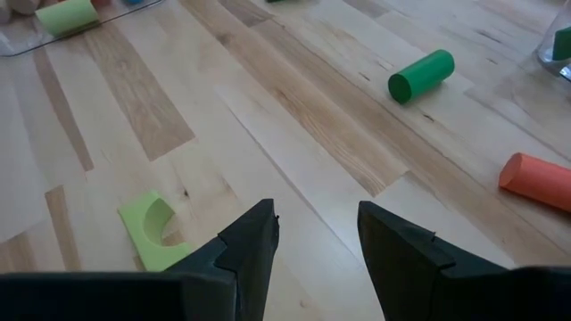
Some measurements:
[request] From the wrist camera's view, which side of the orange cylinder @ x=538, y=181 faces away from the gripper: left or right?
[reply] right
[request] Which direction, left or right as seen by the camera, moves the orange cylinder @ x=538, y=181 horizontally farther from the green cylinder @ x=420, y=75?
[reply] right
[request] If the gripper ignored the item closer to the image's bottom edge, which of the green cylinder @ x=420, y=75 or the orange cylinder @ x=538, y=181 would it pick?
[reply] the green cylinder
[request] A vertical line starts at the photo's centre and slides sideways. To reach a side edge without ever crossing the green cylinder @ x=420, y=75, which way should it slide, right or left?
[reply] left
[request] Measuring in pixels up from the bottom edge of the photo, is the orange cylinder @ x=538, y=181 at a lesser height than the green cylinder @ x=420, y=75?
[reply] yes
